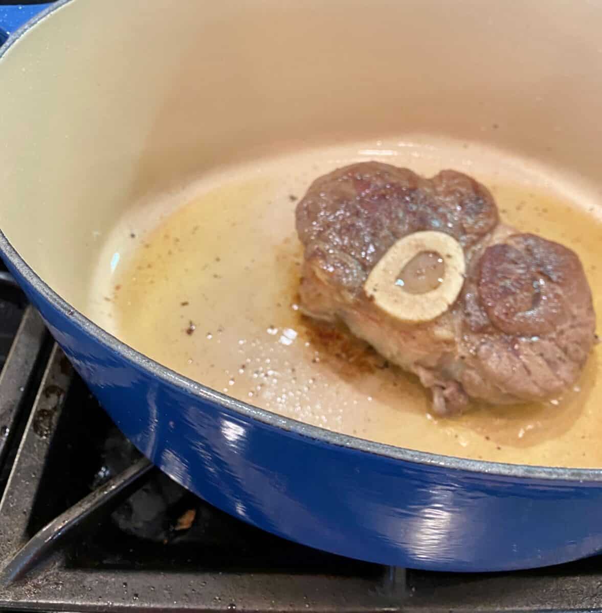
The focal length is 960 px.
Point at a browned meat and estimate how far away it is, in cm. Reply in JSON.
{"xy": [490, 306], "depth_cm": 31.8}
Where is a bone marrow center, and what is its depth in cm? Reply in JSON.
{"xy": [418, 276], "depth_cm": 32.7}
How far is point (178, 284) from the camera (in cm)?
35.7
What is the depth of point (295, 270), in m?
0.364
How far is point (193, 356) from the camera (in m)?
0.337
